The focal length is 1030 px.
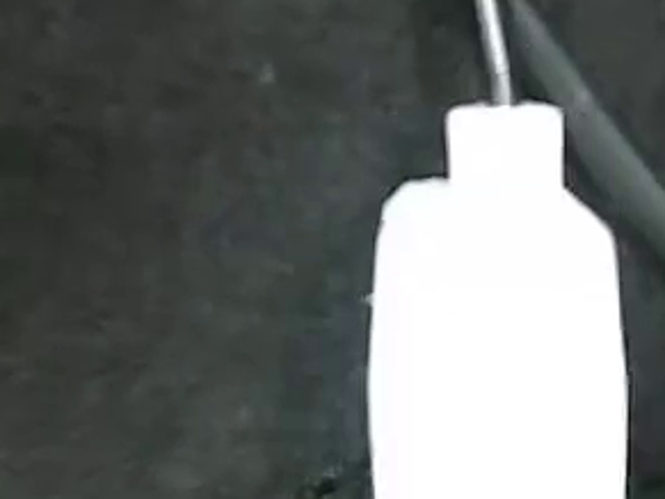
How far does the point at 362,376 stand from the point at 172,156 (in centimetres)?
3.0

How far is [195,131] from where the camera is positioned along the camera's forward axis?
10.3 cm

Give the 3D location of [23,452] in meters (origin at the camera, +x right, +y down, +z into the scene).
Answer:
(-0.034, 0.023, 0.121)

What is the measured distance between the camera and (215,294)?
110mm

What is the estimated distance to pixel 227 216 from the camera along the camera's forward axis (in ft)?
0.35

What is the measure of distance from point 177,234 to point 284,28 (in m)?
0.02

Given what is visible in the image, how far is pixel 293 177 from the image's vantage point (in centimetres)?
10.4

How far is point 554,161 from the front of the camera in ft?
0.32

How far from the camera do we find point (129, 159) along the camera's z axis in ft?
0.34

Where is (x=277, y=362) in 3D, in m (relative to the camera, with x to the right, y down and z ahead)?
(-0.006, 0.012, 0.112)

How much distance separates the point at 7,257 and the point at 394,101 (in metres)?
0.04

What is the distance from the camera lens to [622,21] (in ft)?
0.31

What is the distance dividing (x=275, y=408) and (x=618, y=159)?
0.05 metres

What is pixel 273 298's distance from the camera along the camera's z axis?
10.9 centimetres

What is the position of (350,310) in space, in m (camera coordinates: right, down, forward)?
(0.002, 0.006, 0.109)

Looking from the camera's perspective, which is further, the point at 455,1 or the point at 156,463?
the point at 156,463

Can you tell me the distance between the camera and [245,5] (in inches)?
3.86

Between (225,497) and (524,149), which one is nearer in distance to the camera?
(524,149)

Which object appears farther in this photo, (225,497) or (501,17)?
(225,497)

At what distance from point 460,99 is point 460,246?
1.4cm
